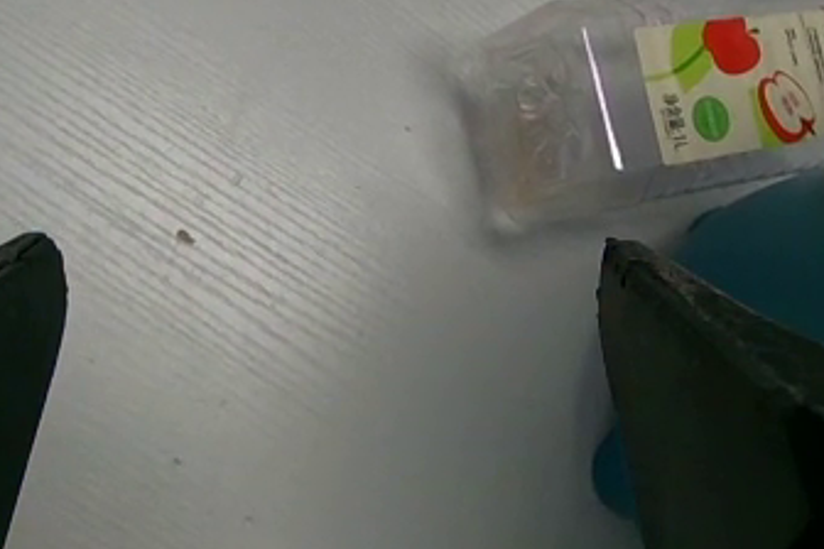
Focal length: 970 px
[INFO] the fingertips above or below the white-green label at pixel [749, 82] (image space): Below
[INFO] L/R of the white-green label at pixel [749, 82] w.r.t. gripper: Right
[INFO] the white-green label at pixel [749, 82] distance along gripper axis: 17 centimeters
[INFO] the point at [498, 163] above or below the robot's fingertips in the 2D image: Above
